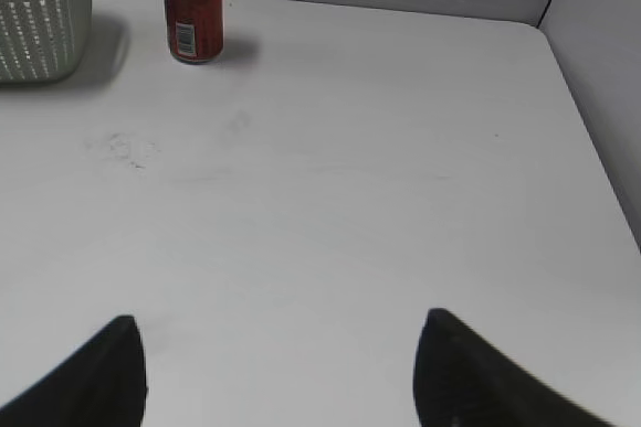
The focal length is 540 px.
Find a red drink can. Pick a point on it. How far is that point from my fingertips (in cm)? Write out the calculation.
Where the fingertips would meet: pixel (284, 358), depth ≈ 12.1 cm
Red drink can: pixel (195, 21), depth ≈ 50.4 cm
Forward = object depth − fingertip depth = 50.4 − 12.1 = 38.3 cm
Right of the fingertips ≈ -8.6 cm
Down from the fingertips ≈ -23.2 cm
Distance = √(forward² + right² + down²) = √(38.3² + (-8.6)² + (-23.2)²) = 45.6 cm
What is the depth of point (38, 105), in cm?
48.6
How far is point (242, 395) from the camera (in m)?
0.334
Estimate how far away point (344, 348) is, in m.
0.358
